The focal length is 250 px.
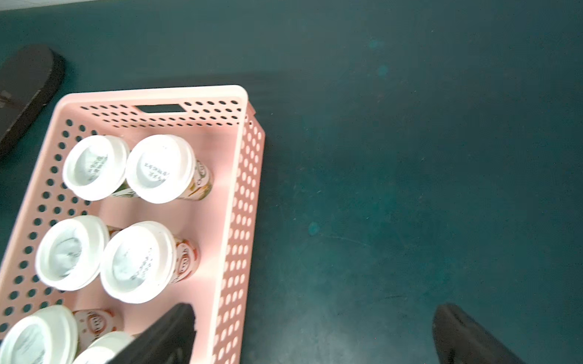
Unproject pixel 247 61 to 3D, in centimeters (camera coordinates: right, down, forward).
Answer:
(-6.8, -17.7, 39.4)

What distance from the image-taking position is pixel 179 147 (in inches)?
10.91

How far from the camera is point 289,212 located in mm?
317

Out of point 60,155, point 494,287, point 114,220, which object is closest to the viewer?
point 494,287

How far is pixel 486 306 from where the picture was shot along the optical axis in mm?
245

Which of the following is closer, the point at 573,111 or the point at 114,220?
the point at 573,111

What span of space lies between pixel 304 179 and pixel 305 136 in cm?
5.7

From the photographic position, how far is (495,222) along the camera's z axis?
261mm

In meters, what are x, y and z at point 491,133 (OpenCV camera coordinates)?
(0.241, -0.054, 0.284)

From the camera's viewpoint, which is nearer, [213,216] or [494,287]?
[494,287]

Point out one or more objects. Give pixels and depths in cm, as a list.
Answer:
- yogurt cups [160, 168]: 28.6 cm
- basket wall [238, 199]: 26.8 cm

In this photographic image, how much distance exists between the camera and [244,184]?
28.2 centimetres

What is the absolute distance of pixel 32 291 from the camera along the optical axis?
1.032ft

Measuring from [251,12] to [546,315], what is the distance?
0.537m

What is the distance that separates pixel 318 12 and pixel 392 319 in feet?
1.354

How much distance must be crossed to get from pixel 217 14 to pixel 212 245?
363 mm

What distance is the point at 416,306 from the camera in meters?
0.260

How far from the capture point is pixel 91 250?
277 millimetres
